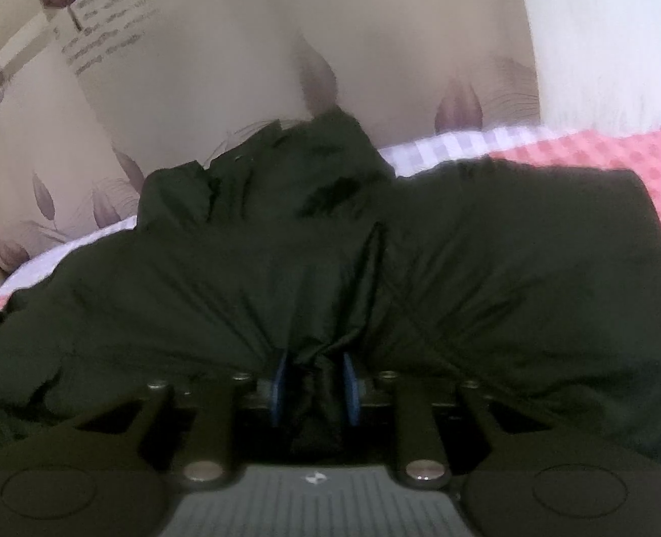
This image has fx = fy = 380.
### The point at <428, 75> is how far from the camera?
Around 30.9cm.

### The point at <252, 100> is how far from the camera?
Around 32.4cm.

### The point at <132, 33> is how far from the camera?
Around 27.6cm.

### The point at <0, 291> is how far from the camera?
Around 49.3cm.

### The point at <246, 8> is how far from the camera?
Around 26.9cm.

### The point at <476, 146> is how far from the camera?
Around 31.9cm.

